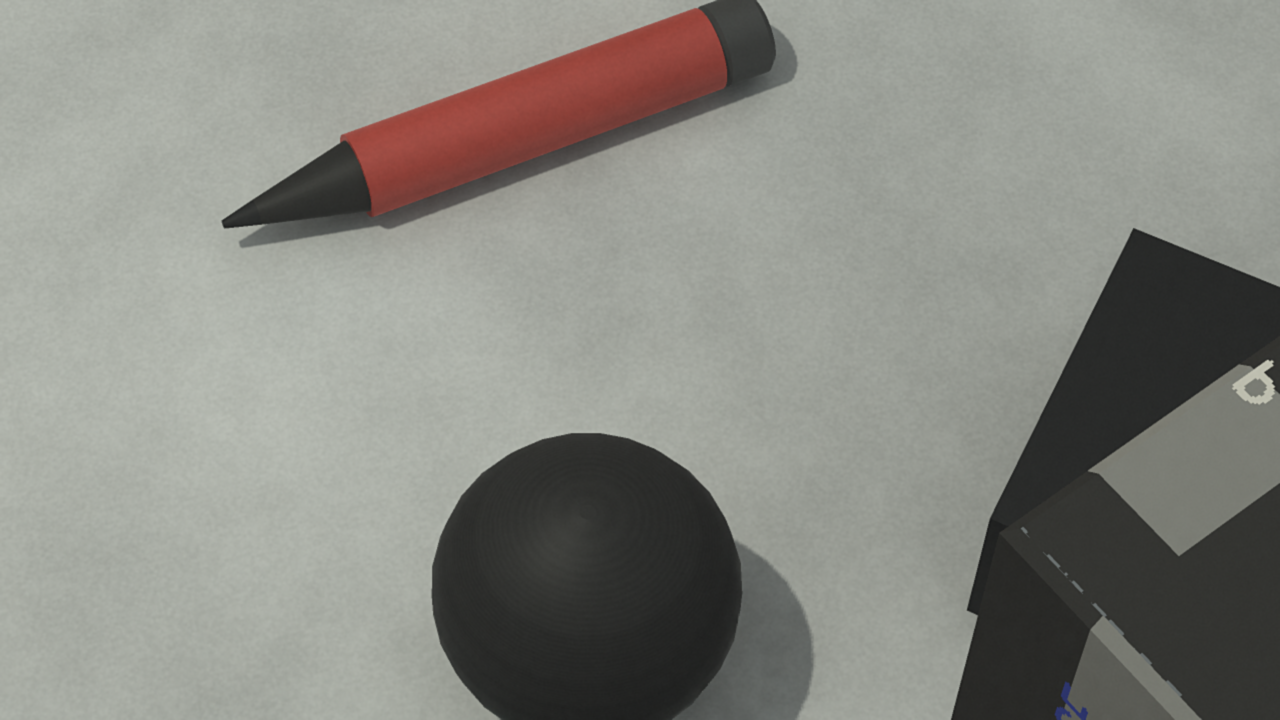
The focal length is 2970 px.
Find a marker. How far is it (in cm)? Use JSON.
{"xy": [524, 115], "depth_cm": 43.1}
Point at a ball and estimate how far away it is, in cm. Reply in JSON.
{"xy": [586, 583], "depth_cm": 36.1}
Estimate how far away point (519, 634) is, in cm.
36.3
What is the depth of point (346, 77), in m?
0.448
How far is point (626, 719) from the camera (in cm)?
36.9
